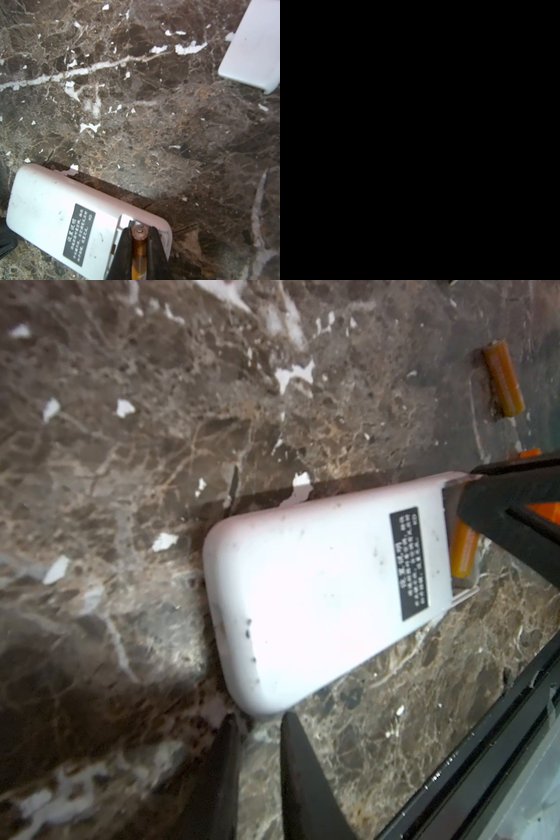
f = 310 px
What translation of the gripper, in its own frame, lands the fingertips on the batteries located at [465, 549]? Roughly is fine. Write numbers in words.
Answer:
Right nine centimetres, then up three centimetres, then forward six centimetres.
